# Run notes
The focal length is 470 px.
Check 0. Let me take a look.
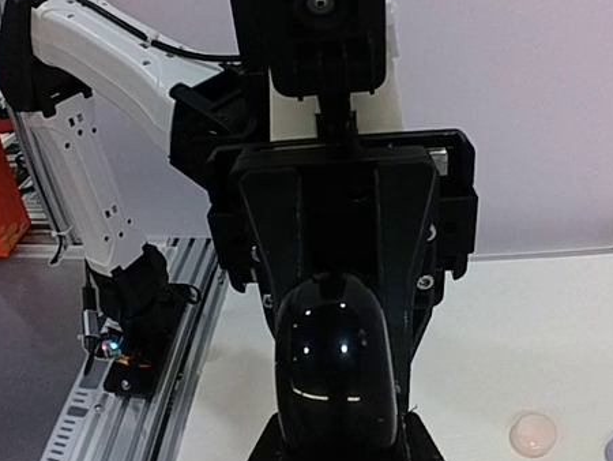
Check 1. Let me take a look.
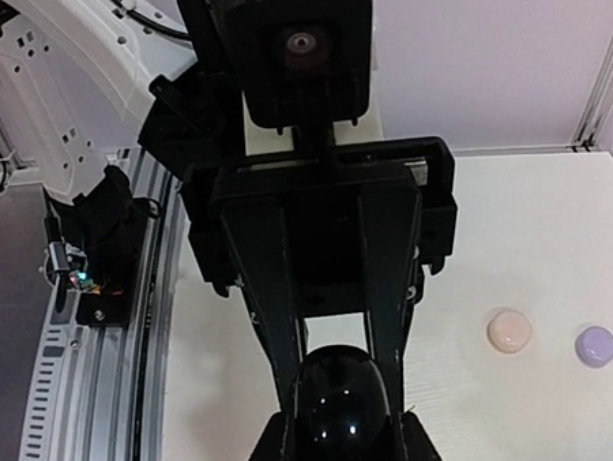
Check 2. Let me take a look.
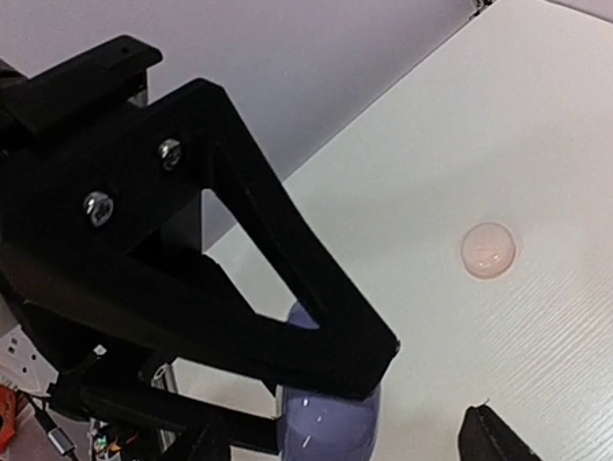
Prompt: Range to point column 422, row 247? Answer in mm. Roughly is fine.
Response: 448mm

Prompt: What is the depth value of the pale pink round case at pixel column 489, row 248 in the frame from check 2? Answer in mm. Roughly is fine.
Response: 386mm

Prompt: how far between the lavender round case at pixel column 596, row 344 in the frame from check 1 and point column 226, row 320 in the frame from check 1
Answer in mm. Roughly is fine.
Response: 427mm

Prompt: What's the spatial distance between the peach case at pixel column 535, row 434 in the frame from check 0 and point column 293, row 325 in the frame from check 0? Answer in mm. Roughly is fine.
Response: 455mm

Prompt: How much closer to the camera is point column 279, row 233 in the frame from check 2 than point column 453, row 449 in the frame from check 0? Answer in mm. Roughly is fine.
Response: 339mm

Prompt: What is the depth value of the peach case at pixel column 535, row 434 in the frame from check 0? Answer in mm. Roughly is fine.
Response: 417mm

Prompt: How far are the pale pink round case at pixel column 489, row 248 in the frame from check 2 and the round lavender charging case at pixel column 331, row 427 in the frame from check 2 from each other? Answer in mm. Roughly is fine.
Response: 336mm

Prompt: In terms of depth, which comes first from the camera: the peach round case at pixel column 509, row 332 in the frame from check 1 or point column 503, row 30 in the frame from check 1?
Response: The peach round case at pixel column 509, row 332 in the frame from check 1

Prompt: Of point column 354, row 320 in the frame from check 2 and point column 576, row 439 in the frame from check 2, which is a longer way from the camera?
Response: Point column 576, row 439 in the frame from check 2

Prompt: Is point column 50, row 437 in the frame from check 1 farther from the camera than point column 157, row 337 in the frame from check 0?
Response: No

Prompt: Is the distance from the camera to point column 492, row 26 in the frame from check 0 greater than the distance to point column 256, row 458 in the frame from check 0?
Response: Yes

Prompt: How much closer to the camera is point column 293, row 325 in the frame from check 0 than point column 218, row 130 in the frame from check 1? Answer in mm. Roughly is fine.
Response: 171mm

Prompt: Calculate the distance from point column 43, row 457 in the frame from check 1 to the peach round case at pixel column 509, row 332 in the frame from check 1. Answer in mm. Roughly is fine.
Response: 532mm

